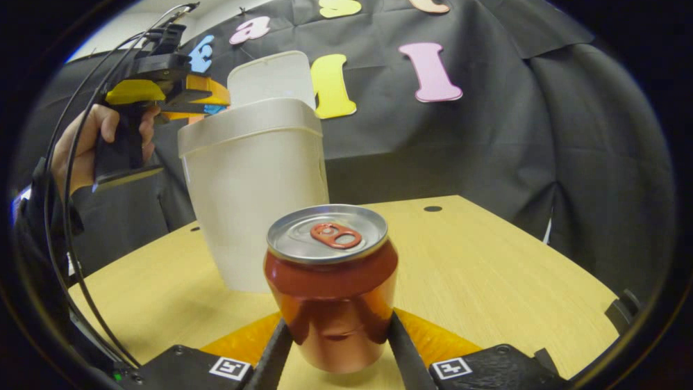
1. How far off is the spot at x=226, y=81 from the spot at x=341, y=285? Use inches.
approx 43.5 inches
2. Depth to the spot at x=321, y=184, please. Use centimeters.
I'd say 35.1 centimeters.
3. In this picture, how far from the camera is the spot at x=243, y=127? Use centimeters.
I'd say 24.0 centimeters.
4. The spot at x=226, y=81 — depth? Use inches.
Roughly 31.0 inches.
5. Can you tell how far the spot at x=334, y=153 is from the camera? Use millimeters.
Around 749 millimeters.
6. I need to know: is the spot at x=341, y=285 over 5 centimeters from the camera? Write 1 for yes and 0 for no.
1
